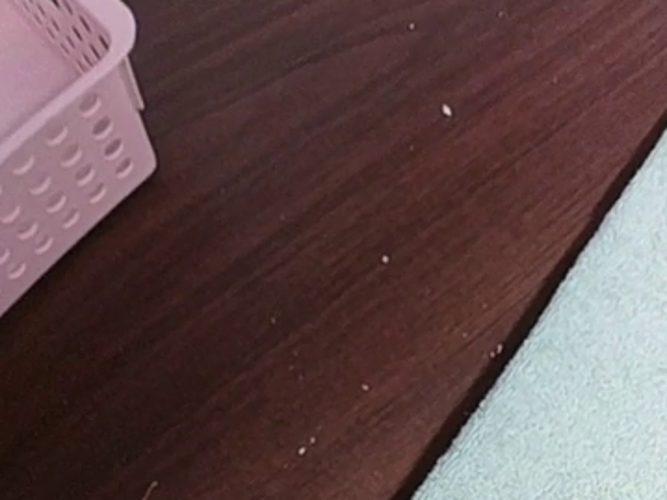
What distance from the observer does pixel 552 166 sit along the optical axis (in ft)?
0.885

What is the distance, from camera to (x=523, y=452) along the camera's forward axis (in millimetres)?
221

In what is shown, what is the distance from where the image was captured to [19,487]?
8.59 inches

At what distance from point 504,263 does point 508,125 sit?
69 mm

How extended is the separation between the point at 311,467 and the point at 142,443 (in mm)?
65

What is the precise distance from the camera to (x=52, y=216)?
22.3cm

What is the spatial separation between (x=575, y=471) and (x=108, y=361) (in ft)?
0.613

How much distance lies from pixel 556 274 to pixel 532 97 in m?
0.090

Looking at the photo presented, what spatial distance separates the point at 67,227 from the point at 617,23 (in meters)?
0.295

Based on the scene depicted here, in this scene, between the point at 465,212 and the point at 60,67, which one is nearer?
the point at 465,212

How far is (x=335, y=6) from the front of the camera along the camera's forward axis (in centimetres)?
30.4

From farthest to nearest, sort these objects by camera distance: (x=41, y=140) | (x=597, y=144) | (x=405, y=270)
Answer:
(x=597, y=144) → (x=405, y=270) → (x=41, y=140)

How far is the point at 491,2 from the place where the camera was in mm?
307

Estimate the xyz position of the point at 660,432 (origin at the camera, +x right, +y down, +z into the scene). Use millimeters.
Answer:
(130, 75, 221)

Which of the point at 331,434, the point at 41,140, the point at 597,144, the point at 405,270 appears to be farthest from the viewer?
the point at 597,144

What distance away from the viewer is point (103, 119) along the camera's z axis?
0.690 ft

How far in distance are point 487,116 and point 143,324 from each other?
177mm

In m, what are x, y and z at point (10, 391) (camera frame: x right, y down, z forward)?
(-0.135, 0.058, 0.232)

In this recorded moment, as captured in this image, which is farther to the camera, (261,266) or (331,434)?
(261,266)

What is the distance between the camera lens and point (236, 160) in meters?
0.271

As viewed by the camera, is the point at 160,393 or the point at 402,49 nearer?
the point at 160,393

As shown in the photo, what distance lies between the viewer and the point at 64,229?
23.6 cm

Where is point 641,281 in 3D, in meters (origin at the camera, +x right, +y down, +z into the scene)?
(0.132, 0.014, 0.246)
